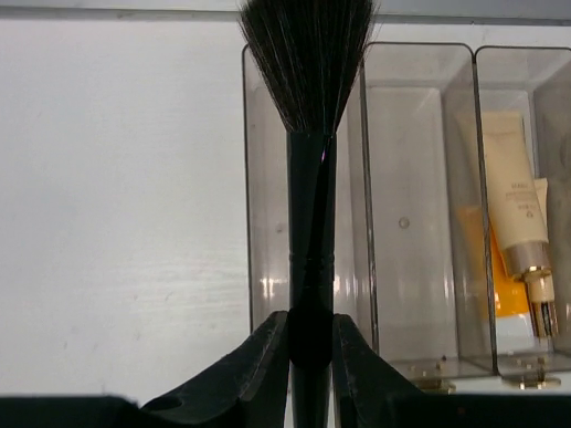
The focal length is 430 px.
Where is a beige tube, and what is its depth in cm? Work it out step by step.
Location: (513, 201)
Edge pixels: (489, 200), (535, 190)
Apparent size = √((535 - 489)² + (200 - 190)²) = 47 px
Real size ≈ 3.4 cm
Depth = focal length × real size / apparent size = 430 × 3.4 / 47 = 31.1 cm
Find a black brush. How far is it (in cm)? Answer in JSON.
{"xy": [306, 43], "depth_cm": 11.8}
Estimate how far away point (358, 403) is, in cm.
7.4
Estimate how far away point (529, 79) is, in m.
0.345
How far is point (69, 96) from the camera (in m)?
0.321
